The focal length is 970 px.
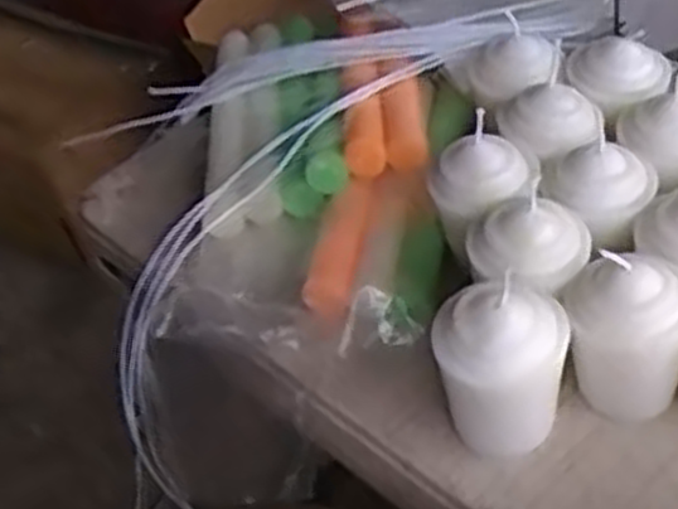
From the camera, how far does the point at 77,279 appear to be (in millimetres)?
1633

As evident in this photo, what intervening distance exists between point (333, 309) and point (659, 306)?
0.174 m

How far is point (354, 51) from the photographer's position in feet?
2.004

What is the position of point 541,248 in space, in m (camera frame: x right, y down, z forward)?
(0.091, -0.003, 0.434)

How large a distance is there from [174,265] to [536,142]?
0.690 feet

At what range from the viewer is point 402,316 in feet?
1.567

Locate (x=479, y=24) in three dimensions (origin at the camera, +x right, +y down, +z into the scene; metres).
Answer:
(0.086, -0.137, 0.597)

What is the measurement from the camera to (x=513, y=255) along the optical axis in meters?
0.438

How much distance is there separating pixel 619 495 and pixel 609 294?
0.293 feet

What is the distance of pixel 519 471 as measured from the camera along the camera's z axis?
427 mm

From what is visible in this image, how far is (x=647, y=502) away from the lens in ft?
1.318

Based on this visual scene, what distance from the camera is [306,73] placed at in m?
0.626

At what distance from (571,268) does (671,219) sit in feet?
0.175

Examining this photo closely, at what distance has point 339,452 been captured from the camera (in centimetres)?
46.9

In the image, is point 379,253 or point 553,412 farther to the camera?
point 379,253

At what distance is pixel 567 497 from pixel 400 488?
80 millimetres

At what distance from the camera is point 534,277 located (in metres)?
0.434

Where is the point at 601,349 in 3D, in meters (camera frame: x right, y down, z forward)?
(0.113, 0.041, 0.407)

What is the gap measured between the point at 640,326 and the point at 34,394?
1.265m
